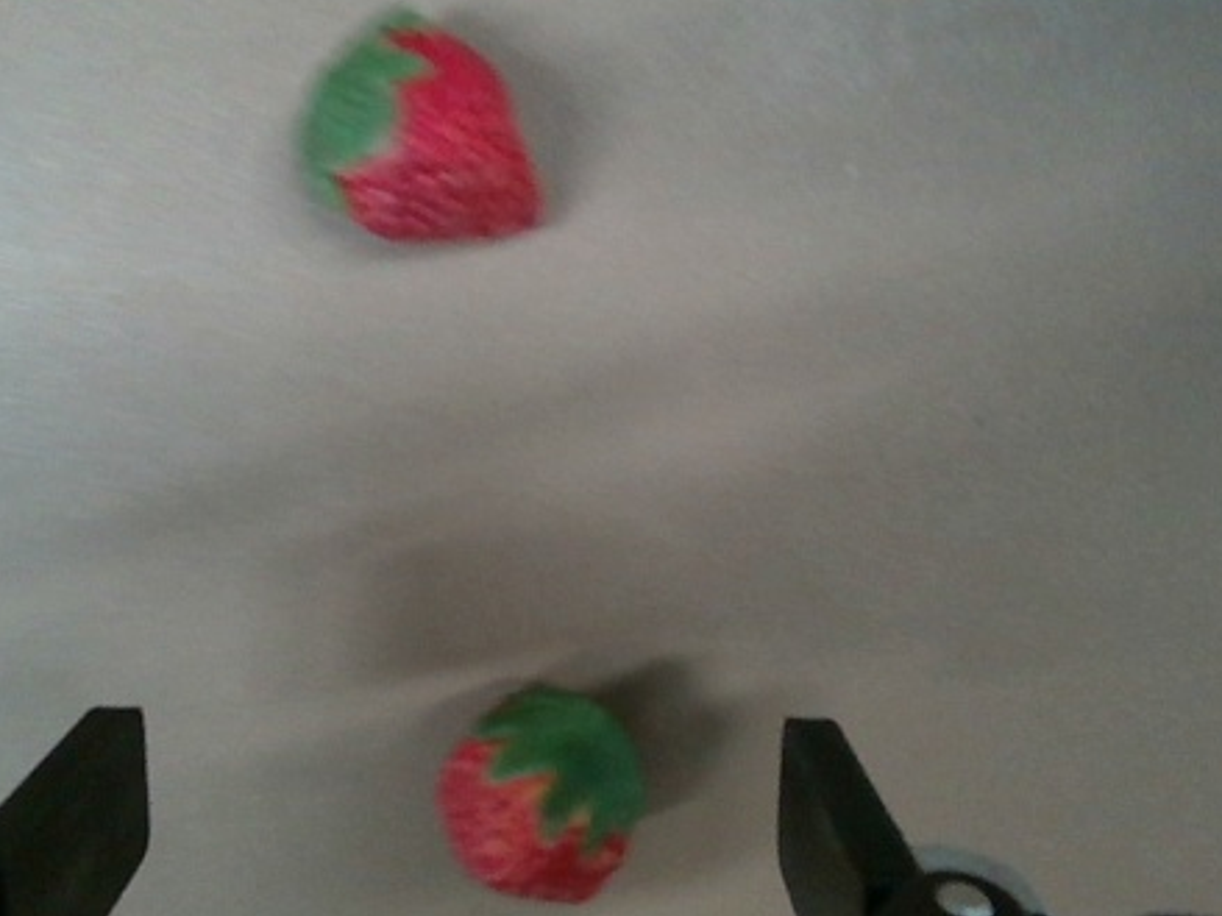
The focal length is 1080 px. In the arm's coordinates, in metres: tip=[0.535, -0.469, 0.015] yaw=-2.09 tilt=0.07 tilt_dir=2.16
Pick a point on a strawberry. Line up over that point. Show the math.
Strawberry: pixel (541, 794)
Spot straight below the gripper: (464, 778)
Gap right in the picture ≈ 0.012 m
Gap up in the picture ≈ 0.000 m
Picture right, in the arm's axes = (cos(yaw), sin(yaw)) = (cos(-2.09), sin(-2.09)) = (-0.496, -0.868)
Picture up, in the arm's axes = (-sin(yaw), cos(yaw)) = (0.868, -0.496)
Move = gap right × picture right + gap up × picture up = 0.012 × (-0.496, -0.868) + 0.000 × (0.868, -0.496) = (-0.006, -0.010) m
Target = tip + move = (0.535, -0.469) + (-0.006, -0.010) = (0.529, -0.479) m
Length of the move = √((-0.006)² + (-0.010)²) = 0.012 m
Lined up to begin with (within 0.02 m)? 0.012 < 0.02, so yes
